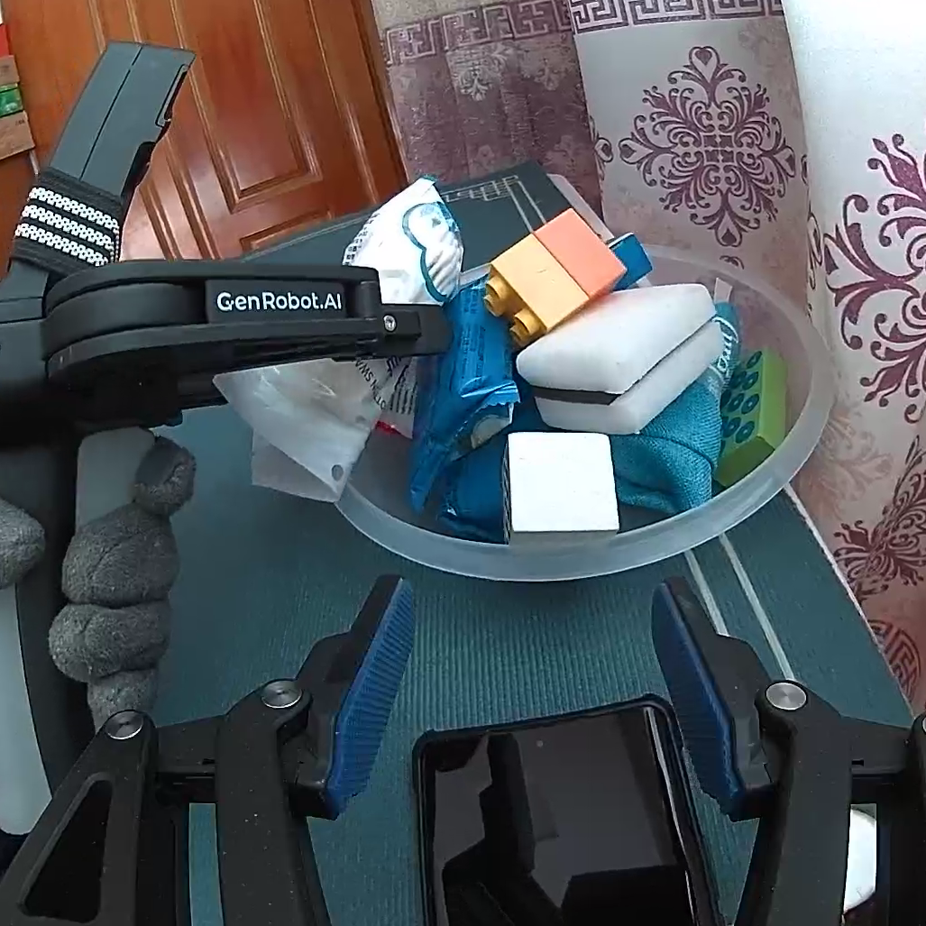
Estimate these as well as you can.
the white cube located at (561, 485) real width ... 3 centimeters.
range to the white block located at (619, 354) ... 17 centimeters.
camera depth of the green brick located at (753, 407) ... 20 centimeters.
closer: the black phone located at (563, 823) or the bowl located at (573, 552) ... The black phone.
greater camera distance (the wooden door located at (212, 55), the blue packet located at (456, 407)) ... The wooden door.
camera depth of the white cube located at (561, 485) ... 16 centimeters.
